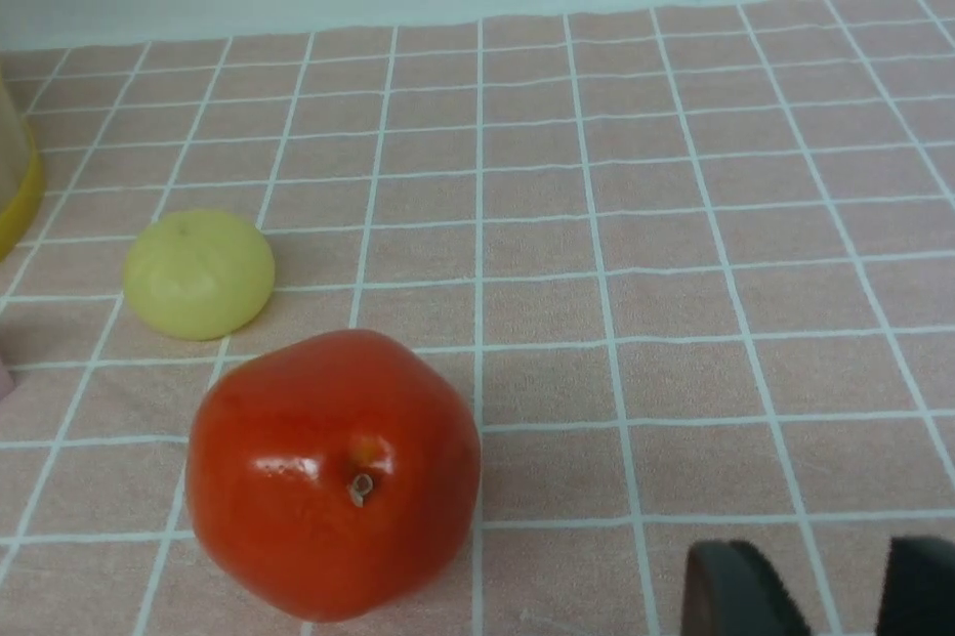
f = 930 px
[INFO] the large red fruit span across (millimetres): 77
